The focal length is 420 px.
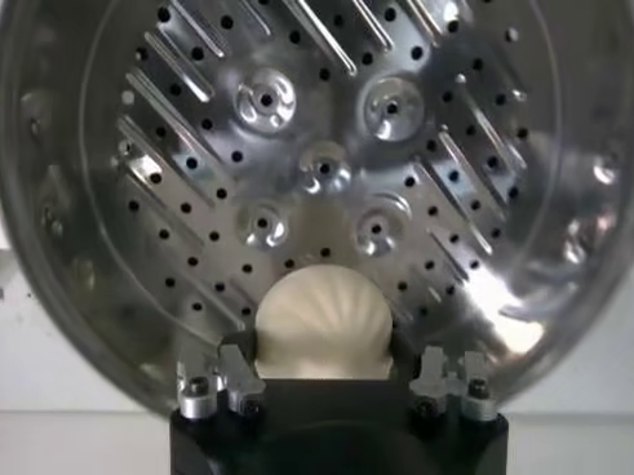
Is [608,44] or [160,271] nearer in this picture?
[608,44]

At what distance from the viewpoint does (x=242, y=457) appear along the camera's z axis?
0.128 m

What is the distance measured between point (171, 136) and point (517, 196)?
215 mm

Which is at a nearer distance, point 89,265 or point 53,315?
point 53,315

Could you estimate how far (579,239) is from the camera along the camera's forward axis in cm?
23.7

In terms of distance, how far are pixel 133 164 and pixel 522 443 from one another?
50.1cm

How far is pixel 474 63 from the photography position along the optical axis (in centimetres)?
24.1

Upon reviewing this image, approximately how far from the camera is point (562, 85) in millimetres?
239

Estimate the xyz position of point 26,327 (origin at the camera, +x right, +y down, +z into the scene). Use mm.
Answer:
(-313, 96, 441)

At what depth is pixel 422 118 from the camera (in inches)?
9.76

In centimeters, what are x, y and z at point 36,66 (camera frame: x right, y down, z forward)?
(-12.2, -7.5, 17.9)

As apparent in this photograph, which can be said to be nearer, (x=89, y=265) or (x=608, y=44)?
(x=608, y=44)

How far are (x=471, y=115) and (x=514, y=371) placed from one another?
0.477 feet

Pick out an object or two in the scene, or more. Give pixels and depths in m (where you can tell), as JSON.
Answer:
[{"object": "perforated tray", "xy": [326, 168], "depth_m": 0.255}, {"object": "pleated baozi", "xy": [323, 316]}]

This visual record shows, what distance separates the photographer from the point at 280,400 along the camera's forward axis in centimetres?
15.4

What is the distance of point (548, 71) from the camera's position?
24.0 centimetres

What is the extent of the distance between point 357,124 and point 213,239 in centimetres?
11.4

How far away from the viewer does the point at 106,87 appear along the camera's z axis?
22.8 centimetres
